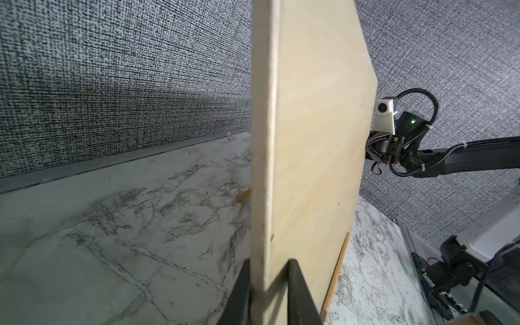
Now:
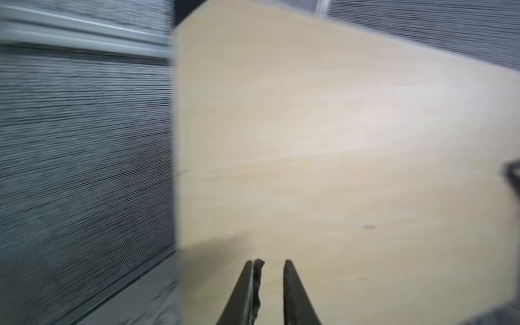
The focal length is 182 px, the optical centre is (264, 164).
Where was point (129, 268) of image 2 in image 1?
[129, 145]
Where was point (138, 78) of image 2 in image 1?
out of view
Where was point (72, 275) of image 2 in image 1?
[67, 114]
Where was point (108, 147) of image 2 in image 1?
out of view
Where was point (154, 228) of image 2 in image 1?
[166, 108]
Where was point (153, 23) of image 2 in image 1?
out of view
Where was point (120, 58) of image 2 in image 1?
out of view
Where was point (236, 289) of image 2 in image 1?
on the gripper
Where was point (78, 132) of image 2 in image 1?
out of view
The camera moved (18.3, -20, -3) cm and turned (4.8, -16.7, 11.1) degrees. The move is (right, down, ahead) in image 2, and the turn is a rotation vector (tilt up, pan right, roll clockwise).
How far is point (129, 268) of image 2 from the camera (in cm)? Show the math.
In image 1: (129, 145)
Lens distortion: small, but non-square pixels can throw off triangulation
Depth by eye ≈ 44.5 cm
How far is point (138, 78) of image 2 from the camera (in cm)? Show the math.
In image 1: out of view, so can't triangulate
Depth by eye ≈ 31.2 cm
